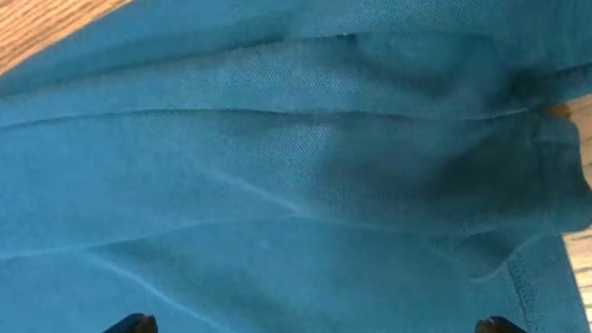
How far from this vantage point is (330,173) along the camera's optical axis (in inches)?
7.70

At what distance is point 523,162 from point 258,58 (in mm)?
112

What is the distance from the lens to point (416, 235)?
201mm

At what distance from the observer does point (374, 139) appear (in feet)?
0.62

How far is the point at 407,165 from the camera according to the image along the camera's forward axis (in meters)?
0.19

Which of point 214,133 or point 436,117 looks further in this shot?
point 214,133

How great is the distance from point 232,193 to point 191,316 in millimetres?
88

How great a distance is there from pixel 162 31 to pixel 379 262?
0.14 metres

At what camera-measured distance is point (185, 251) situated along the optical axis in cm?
24.8

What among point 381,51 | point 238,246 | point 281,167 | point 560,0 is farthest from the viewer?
point 238,246

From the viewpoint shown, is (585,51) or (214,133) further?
(214,133)

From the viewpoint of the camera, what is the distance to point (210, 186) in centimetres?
22.2

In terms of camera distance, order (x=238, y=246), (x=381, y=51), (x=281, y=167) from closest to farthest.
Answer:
(x=381, y=51)
(x=281, y=167)
(x=238, y=246)

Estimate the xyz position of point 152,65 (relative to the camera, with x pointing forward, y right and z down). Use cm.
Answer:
(21.4, -6.4, -4.5)

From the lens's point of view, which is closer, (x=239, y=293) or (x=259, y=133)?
(x=259, y=133)

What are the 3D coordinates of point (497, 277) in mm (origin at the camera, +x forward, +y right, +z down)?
(198, 87, 48)

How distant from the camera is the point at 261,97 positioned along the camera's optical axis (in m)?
0.20

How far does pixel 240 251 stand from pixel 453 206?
0.11 metres

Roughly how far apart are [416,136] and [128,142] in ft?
0.45

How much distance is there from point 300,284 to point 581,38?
0.16 m

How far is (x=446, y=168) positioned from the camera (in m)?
0.18

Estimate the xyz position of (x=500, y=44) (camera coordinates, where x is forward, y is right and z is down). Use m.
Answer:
(0.166, 0.074, -0.044)

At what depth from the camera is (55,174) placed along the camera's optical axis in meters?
0.25
